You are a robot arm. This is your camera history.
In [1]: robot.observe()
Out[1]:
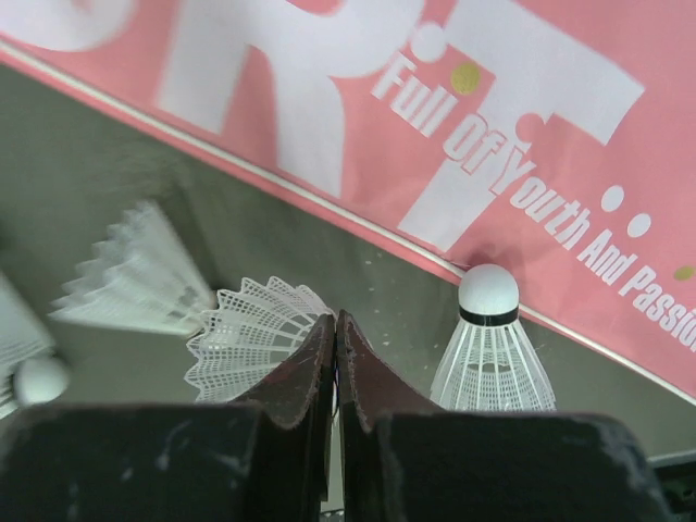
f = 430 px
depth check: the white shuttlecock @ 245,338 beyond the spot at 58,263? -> No.
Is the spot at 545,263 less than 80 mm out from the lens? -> No.
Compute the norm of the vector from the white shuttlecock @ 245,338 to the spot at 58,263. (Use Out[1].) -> 124 mm.
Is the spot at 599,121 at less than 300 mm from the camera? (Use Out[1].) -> Yes.
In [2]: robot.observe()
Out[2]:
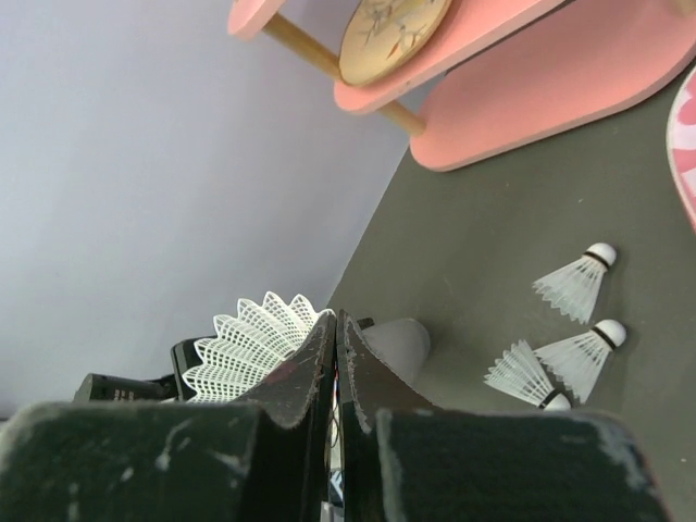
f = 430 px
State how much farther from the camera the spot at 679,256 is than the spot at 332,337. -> 272 mm.
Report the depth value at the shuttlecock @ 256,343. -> 266 mm.
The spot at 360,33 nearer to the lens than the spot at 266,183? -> Yes.
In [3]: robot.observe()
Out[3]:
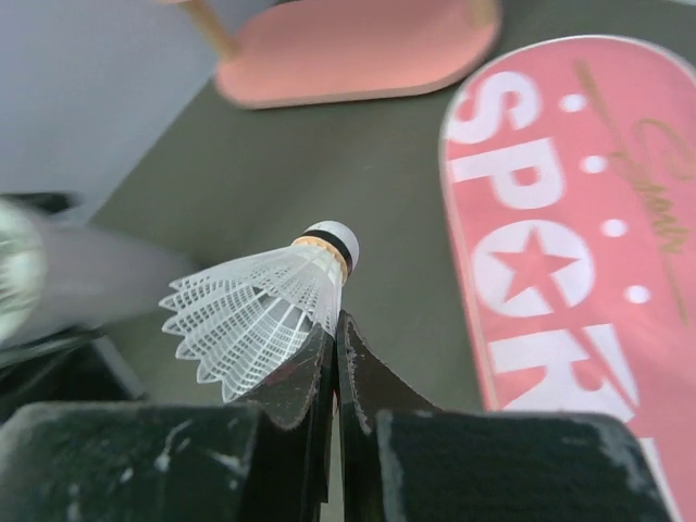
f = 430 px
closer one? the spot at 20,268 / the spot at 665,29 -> The spot at 20,268.
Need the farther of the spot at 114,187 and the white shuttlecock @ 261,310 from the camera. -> The spot at 114,187.
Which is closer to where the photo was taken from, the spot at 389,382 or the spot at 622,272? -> The spot at 389,382.
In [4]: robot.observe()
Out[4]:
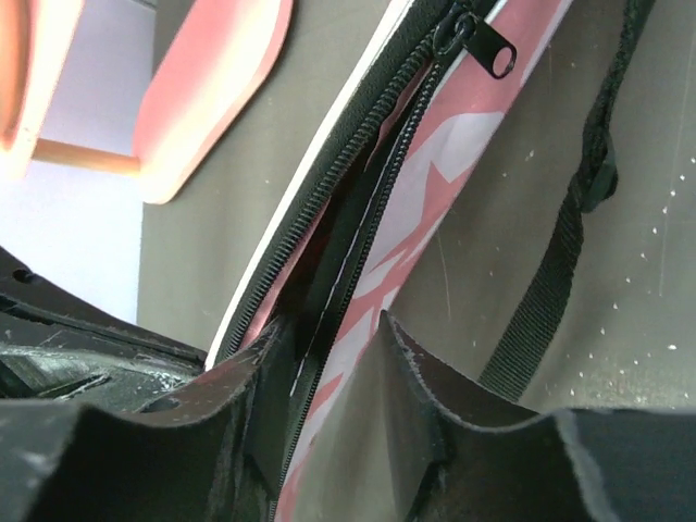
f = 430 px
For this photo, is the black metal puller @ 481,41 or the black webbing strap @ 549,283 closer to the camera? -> The black metal puller.
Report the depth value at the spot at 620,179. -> 227 mm.
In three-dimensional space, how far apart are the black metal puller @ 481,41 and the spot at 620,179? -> 154 mm.
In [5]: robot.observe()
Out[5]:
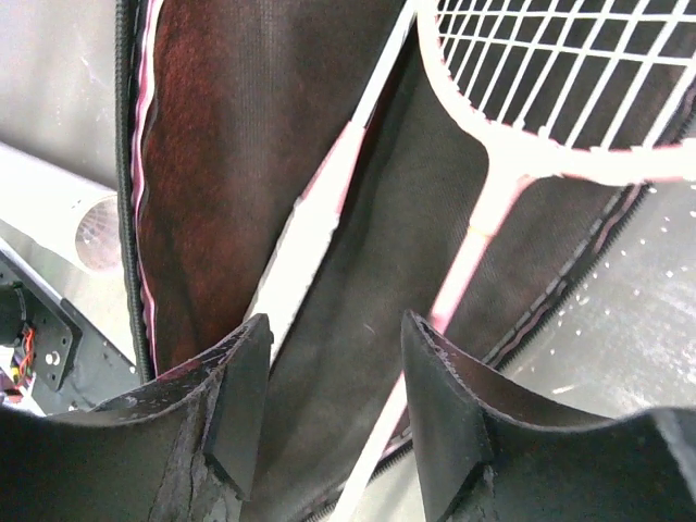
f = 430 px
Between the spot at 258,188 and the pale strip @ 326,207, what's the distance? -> 36 mm.
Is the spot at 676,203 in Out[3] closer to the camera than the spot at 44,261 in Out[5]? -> Yes.
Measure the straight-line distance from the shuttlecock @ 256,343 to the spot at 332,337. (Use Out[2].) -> 159 mm.
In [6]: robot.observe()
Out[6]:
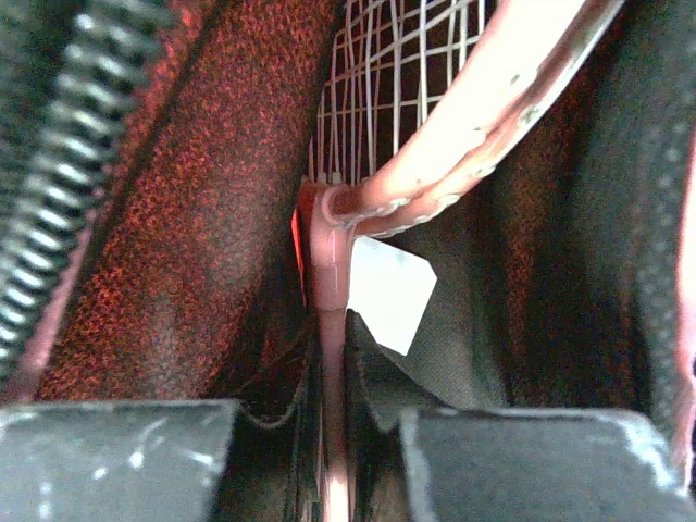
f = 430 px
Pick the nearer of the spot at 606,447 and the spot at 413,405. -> The spot at 606,447.
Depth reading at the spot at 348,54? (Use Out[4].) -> 374 mm.
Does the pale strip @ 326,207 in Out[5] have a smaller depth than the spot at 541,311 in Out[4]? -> Yes.
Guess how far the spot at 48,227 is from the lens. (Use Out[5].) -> 321 mm.
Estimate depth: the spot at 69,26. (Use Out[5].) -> 421 mm.
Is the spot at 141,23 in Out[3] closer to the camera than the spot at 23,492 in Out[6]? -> No.
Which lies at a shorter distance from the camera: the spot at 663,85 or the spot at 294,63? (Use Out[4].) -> The spot at 663,85.
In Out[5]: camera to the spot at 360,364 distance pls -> 257 mm.
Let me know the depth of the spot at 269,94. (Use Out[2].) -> 667 mm.
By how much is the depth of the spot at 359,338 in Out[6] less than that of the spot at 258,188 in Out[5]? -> 76 mm.
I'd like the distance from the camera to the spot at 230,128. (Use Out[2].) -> 658 mm.
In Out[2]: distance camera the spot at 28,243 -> 583 mm.
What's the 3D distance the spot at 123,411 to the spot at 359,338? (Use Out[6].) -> 82 mm.
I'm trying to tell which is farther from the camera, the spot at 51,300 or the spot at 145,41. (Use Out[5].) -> The spot at 51,300.
